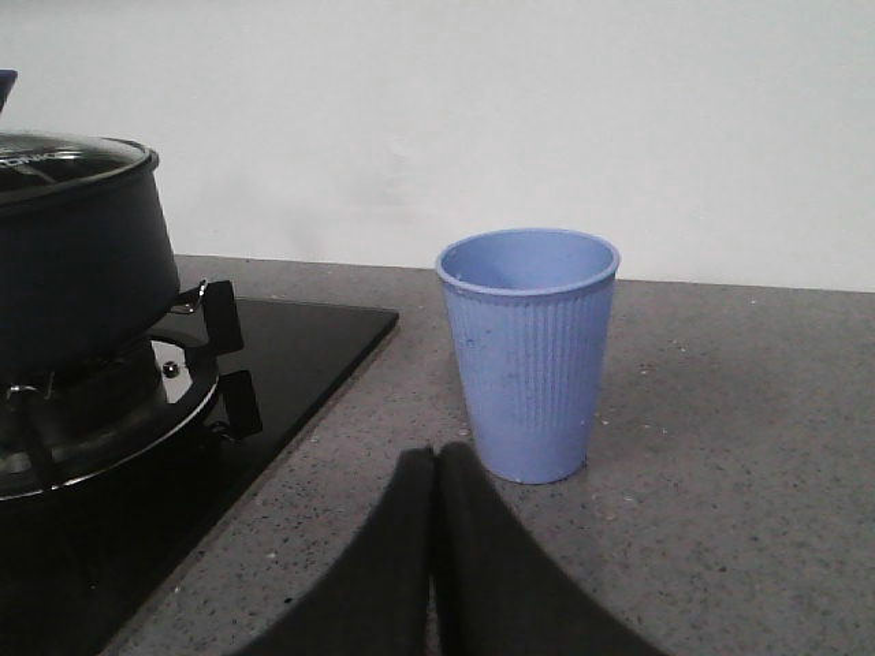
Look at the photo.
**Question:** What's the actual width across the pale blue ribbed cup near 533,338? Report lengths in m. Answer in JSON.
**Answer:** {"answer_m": 0.066}

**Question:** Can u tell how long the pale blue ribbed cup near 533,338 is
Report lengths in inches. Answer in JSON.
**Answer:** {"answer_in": 4.8}

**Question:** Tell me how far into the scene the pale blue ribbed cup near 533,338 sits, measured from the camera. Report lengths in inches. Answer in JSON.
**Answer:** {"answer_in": 10.8}

